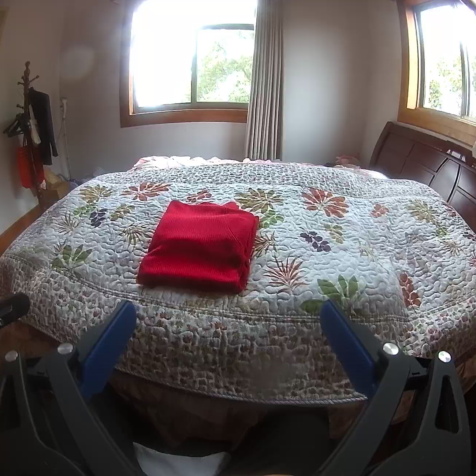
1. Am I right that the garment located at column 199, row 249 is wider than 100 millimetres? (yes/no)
Yes
